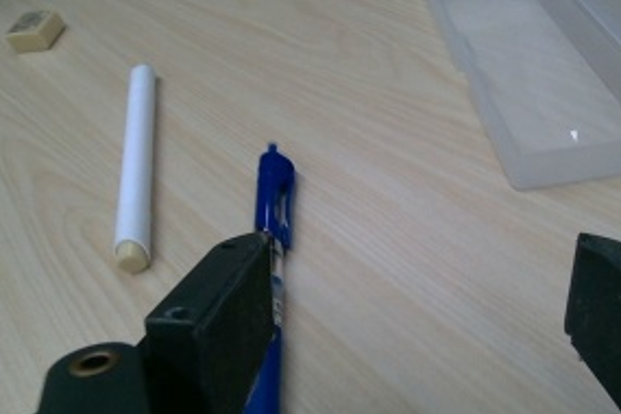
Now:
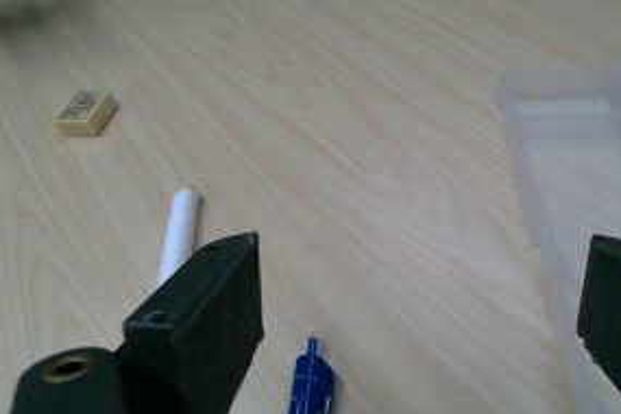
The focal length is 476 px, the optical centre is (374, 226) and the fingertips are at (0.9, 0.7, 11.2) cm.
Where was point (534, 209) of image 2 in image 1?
[458, 49]
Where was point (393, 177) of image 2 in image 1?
[331, 43]
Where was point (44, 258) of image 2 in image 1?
[12, 137]
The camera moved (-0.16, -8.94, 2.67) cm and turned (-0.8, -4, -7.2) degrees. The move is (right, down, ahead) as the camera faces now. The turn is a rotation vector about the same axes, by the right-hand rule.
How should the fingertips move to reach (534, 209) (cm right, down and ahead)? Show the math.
In image 1: (458, 49)
Lens distortion: small
With the camera's turn undone = (458, 49) rotated by (0.8, 4, 7.2) degrees = (516, 53)
Parallax in y = 53 − 209 = -156 px
Pixels from centre = 53 − 226 = -173 px
Depth = (focal length × move down − pixels from centre × move ahead) ÷ parallax = (476 × (-8.94) − (-173) × 2.67) ÷ (-156) = (-4255.44 − (-461.91)) ÷ (-156) = -3793.53 ÷ (-156) = 24.3 cm
Right of the camera = (x − centre x) × depth ÷ focal length = (534 − 374) × 24.3 ÷ 476 = 8.2 cm
Down from the camera = (y − centre y) × depth ÷ focal length = (209 − 226) × 24.3 ÷ 476 = -0.9 cm
Offset = (right, down, depth) − fingertips = (8.2, -0.9, 24.3) − (0.9, 0.7, 11.2) = (7.3, -1.6, 13.1) cm
Between the fingers? no
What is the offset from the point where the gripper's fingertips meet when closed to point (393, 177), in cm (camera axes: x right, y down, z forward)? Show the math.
In image 1: (331, 43)
Lens distortion: small
With the camera's turn undone = (331, 43) rotated by (0.8, 4, 7.2) degrees = (388, 34)
Parallax in y = 34 − 177 = -143 px
Pixels from centre = 34 − 226 = -192 px
Depth = (focal length × move down − pixels from centre × move ahead) ÷ parallax = (476 × (-8.94) − (-192) × 2.67) ÷ (-143) = (-4255.44 − (-512.64)) ÷ (-143) = -3742.8 ÷ (-143) = 26.2 cm
Right of the camera = (x − centre x) × depth ÷ focal length = (393 − 374) × 26.2 ÷ 476 = 1.0 cm
Down from the camera = (y − centre y) × depth ÷ focal length = (177 − 226) × 26.2 ÷ 476 = -2.7 cm
Offset = (right, down, depth) − fingertips = (1.0, -2.7, 26.2) − (0.9, 0.7, 11.2) = (0.1, -3.4, 15.0) cm
Between the fingers? no
